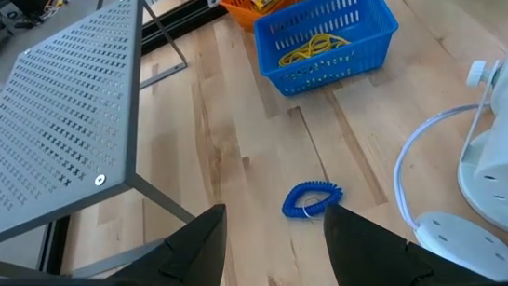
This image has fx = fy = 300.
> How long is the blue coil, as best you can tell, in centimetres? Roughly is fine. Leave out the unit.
5
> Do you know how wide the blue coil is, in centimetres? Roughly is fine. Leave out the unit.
4
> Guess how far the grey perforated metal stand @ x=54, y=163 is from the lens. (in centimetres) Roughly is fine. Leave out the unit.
27
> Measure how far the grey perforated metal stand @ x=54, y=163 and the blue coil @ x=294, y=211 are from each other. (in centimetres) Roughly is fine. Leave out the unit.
23
